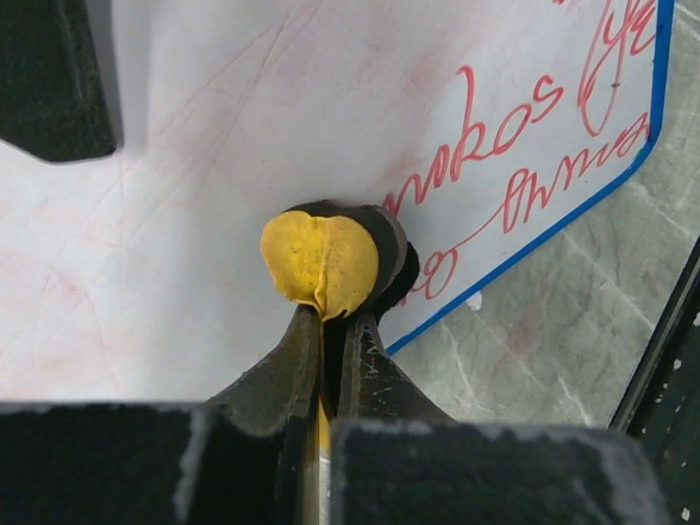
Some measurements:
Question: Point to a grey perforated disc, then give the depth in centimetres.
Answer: I can't spot any grey perforated disc.

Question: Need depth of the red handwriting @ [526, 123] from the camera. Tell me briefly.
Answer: Approximately 16 cm.

